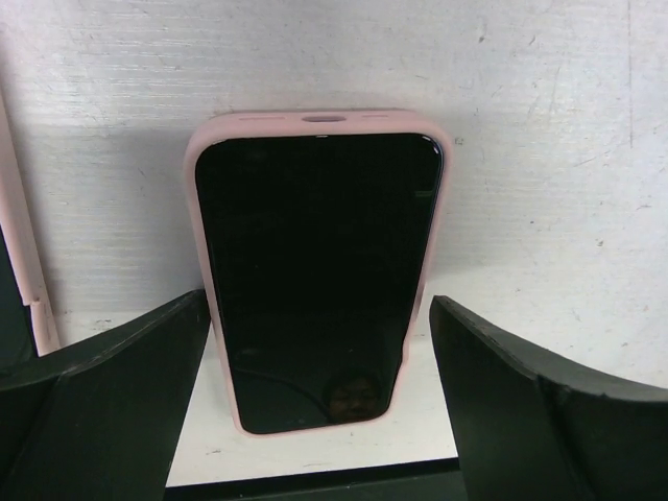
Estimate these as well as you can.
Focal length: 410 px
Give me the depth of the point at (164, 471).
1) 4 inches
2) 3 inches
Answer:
1) 4 inches
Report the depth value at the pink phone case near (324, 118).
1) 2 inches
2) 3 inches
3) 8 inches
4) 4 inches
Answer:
4) 4 inches
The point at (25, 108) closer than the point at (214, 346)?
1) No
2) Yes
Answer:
2) Yes
